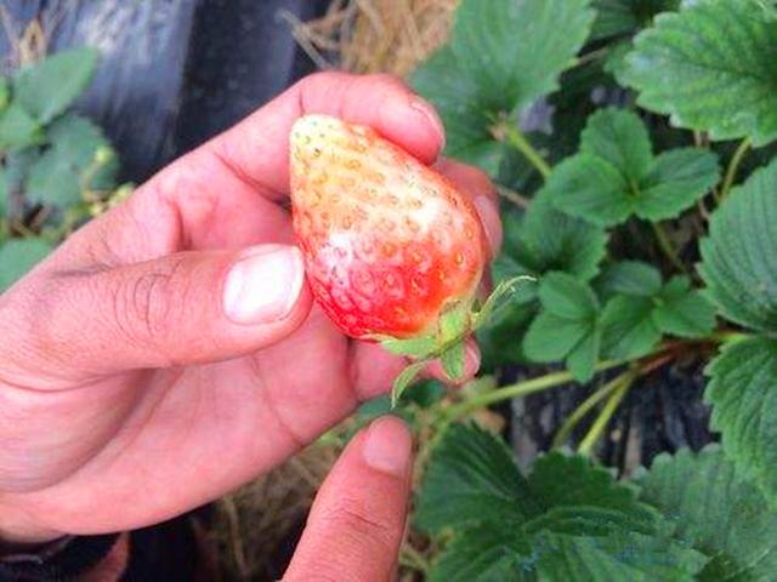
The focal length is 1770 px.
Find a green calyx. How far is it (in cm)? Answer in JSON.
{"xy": [448, 336], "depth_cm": 35.3}
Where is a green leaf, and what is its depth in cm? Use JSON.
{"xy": [628, 173], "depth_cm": 44.2}
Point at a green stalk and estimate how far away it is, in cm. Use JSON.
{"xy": [519, 389], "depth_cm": 47.5}
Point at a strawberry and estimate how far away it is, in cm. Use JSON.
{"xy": [380, 232], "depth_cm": 35.2}
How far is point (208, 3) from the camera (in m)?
0.607
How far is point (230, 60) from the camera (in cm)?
60.9
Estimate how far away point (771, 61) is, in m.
0.407
